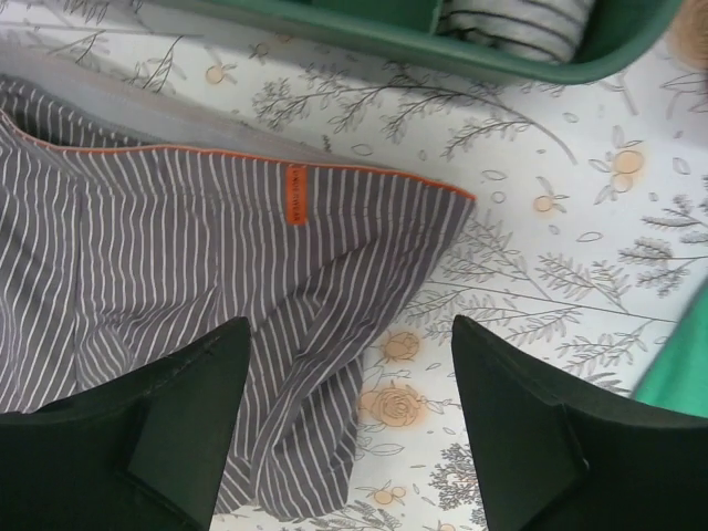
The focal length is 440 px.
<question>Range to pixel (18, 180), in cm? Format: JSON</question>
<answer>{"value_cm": 24.4}</answer>
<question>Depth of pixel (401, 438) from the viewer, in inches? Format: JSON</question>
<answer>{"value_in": 10.3}</answer>
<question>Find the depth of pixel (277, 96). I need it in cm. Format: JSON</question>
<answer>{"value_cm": 21.6}</answer>
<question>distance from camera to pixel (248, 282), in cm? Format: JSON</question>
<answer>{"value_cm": 24.4}</answer>
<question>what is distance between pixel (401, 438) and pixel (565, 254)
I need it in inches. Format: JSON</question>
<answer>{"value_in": 5.6}</answer>
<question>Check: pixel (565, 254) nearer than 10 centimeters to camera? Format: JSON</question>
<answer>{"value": false}</answer>
